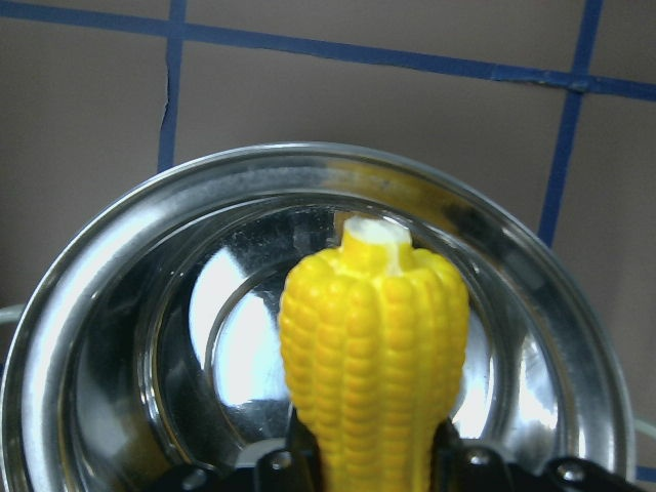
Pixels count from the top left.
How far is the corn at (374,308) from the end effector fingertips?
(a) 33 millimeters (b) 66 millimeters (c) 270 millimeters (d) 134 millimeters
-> b
